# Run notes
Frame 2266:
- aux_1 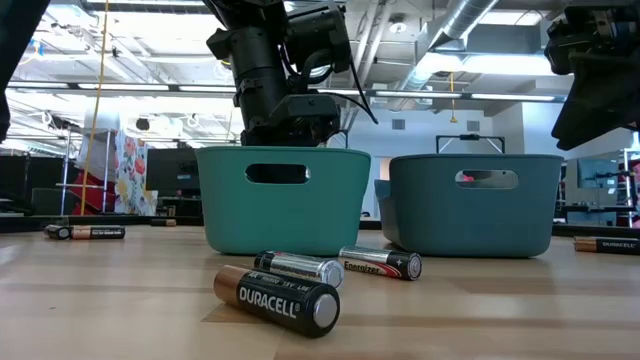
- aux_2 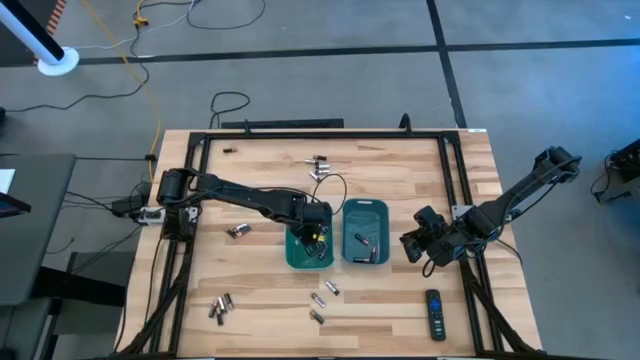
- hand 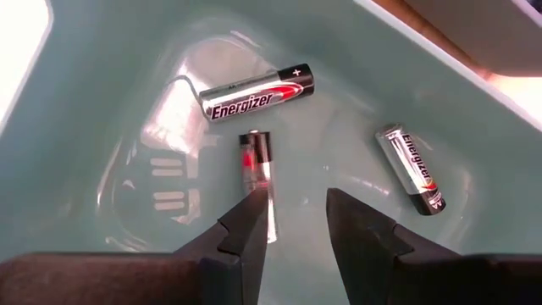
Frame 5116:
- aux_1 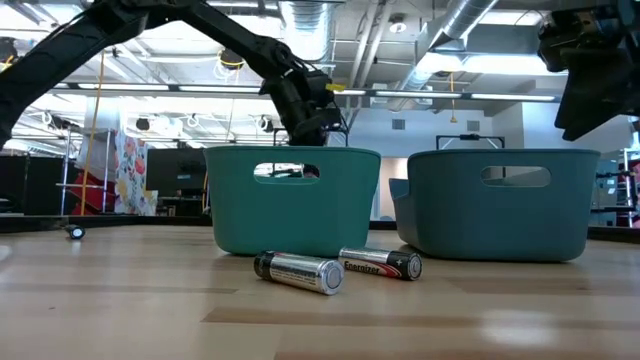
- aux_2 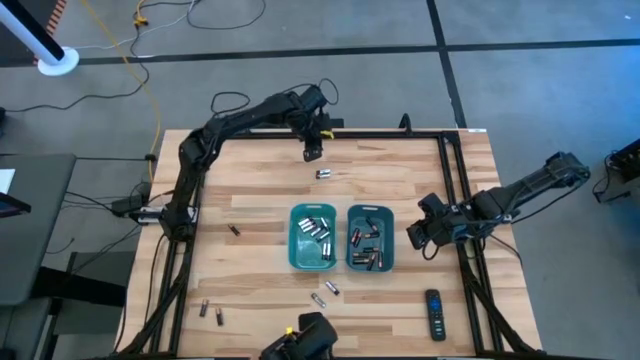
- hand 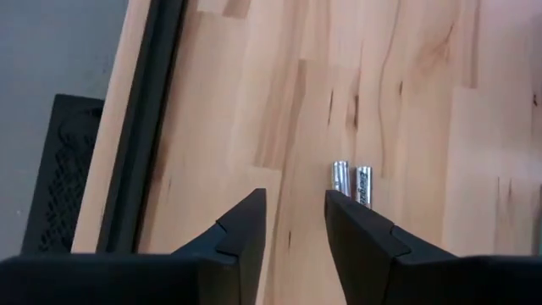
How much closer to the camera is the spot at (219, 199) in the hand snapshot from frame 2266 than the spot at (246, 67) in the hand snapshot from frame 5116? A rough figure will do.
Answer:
8 cm
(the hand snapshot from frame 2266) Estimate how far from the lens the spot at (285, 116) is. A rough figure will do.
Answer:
approximately 13 cm
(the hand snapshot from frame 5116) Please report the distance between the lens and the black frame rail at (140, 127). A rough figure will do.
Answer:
approximately 19 cm
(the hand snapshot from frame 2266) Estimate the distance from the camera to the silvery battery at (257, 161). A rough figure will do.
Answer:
approximately 13 cm
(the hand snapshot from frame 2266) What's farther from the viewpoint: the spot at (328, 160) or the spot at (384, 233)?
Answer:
the spot at (328, 160)
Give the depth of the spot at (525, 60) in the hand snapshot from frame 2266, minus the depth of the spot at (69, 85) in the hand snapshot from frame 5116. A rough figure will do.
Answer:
-89 cm
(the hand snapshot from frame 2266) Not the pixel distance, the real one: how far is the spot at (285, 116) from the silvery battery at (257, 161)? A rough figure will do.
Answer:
approximately 3 cm
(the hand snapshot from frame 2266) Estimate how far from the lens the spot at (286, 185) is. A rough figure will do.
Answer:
approximately 14 cm
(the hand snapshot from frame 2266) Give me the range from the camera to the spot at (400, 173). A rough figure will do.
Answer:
approximately 14 cm
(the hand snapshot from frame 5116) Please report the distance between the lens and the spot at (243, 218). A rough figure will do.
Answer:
approximately 8 cm
